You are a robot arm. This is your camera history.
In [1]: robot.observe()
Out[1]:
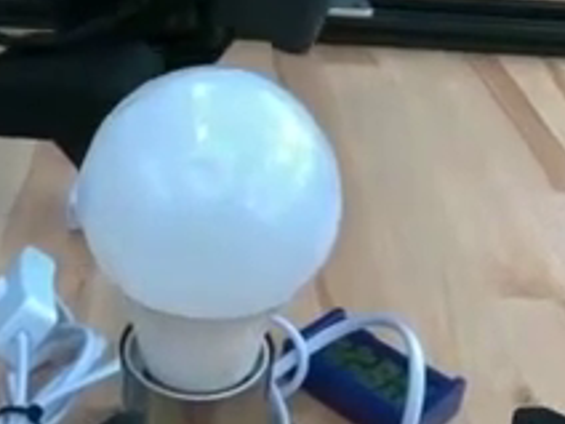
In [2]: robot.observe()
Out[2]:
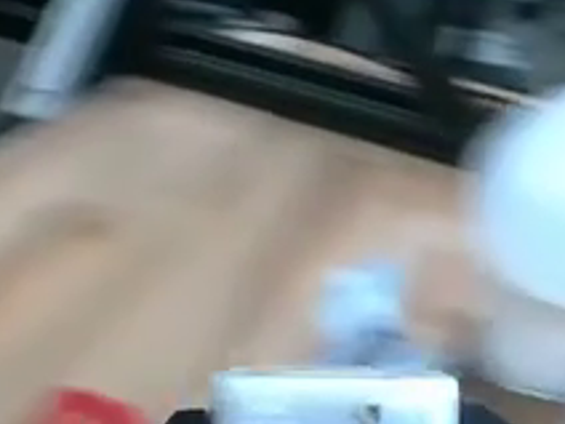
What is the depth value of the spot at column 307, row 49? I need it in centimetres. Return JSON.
{"result_cm": 65.5}
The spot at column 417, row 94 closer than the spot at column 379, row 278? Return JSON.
{"result": false}
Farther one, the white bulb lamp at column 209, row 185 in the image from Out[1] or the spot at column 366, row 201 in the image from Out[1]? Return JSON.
{"result": "spot at column 366, row 201 in the image from Out[1]"}
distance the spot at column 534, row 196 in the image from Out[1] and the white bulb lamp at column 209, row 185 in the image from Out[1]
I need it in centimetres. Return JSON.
{"result_cm": 33.5}
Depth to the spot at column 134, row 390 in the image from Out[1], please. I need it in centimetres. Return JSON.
{"result_cm": 21.9}
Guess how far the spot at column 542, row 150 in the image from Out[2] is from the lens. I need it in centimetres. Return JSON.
{"result_cm": 20.6}
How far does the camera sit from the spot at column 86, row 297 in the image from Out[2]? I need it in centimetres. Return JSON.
{"result_cm": 36.5}
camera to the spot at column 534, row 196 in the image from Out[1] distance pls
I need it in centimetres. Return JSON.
{"result_cm": 48.1}
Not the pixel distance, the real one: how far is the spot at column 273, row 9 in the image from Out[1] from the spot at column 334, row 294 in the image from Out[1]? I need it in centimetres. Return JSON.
{"result_cm": 12.4}
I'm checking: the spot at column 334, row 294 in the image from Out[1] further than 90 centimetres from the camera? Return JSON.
{"result": false}
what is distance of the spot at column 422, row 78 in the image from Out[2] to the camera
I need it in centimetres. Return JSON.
{"result_cm": 56.0}
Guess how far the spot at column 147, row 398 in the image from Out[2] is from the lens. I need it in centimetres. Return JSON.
{"result_cm": 31.4}
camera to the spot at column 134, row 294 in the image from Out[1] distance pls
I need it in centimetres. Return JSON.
{"result_cm": 19.4}
